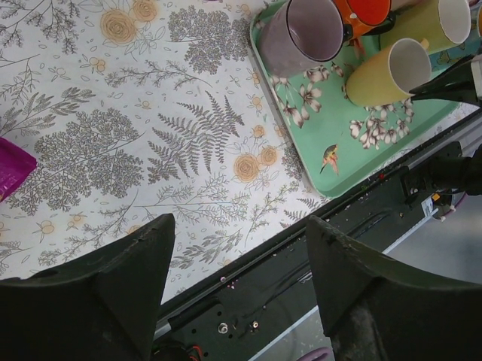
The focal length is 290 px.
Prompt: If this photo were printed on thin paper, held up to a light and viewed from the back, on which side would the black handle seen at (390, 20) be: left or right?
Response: left

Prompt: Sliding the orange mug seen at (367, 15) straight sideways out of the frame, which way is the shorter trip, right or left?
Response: right

